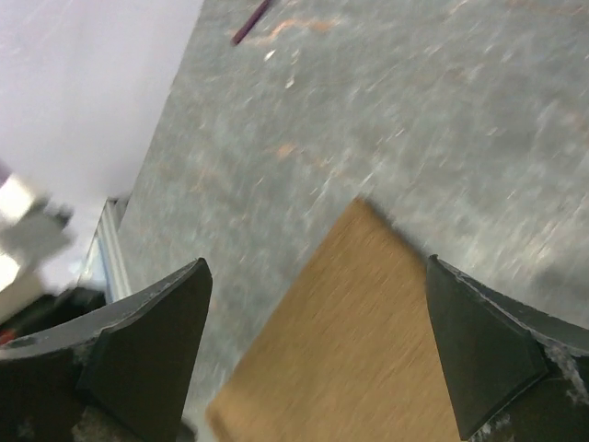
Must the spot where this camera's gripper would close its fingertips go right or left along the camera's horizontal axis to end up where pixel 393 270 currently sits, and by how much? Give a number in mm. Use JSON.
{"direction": "right", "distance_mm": 48}

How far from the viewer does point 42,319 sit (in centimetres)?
22.7

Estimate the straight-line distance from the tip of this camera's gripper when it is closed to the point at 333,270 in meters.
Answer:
0.112

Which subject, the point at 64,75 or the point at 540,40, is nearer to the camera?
the point at 540,40

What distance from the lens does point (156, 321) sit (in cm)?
10.2

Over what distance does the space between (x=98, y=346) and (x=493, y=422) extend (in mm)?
86

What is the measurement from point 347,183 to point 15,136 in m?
0.511

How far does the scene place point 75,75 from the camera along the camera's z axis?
53.5cm

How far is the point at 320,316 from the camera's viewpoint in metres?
0.267

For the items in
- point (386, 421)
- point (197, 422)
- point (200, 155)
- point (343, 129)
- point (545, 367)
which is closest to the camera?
point (545, 367)

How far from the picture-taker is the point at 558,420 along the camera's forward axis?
6.3 centimetres

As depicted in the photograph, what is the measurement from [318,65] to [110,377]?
0.272 m

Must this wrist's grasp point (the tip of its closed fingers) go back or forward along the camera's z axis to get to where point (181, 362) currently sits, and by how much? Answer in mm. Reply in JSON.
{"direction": "back", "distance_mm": 30}

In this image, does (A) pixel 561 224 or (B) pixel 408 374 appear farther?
(B) pixel 408 374

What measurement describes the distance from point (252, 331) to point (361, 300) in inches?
5.14

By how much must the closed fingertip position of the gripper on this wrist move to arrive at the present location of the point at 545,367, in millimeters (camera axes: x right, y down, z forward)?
(36, 9, -83)

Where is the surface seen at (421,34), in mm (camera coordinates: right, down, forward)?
(76, -111, 231)

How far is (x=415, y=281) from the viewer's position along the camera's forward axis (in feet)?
0.694

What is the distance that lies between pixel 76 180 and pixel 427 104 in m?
0.588

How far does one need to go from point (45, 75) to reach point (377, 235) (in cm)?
50.2

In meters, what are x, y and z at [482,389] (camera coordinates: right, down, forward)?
(0.046, 0.041, 0.093)

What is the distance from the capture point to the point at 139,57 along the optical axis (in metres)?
0.549

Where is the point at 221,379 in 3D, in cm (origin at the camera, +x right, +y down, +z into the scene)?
(-6.6, 14.6, 36.9)

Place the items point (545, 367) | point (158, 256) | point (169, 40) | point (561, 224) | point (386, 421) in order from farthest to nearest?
1. point (169, 40)
2. point (158, 256)
3. point (386, 421)
4. point (561, 224)
5. point (545, 367)

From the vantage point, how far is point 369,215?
238 mm

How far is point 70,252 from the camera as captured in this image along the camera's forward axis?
0.730 metres

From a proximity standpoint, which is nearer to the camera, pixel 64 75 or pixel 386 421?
pixel 386 421
